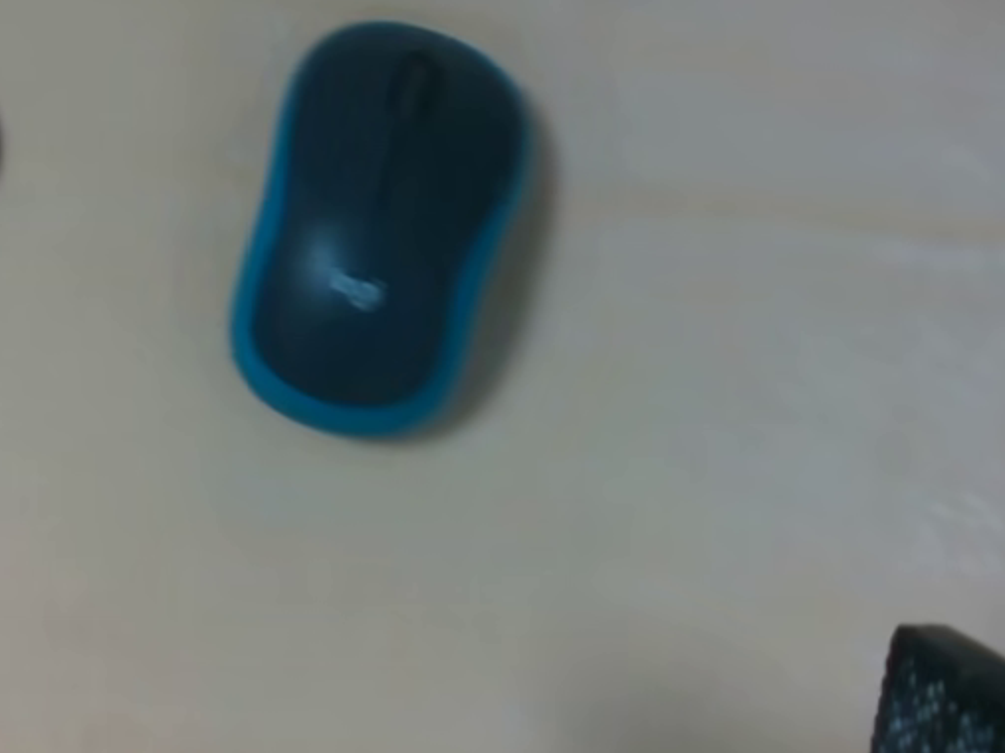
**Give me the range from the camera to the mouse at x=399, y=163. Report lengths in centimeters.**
26.7

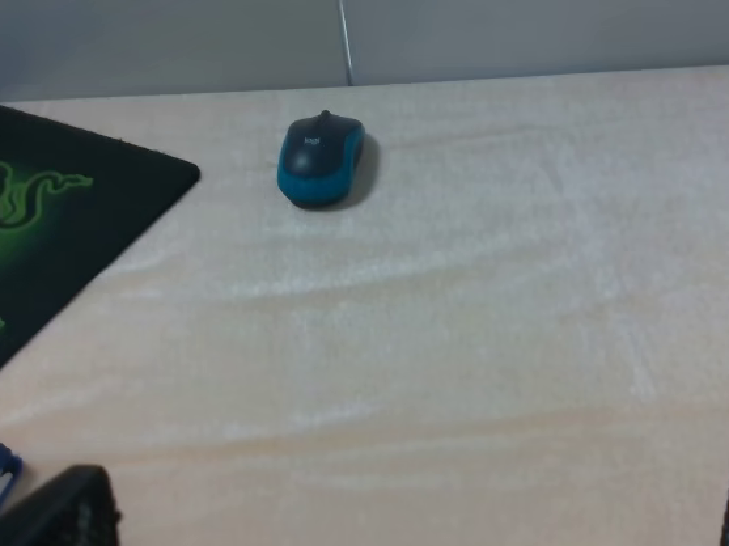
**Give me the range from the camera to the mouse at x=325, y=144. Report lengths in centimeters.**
55.2

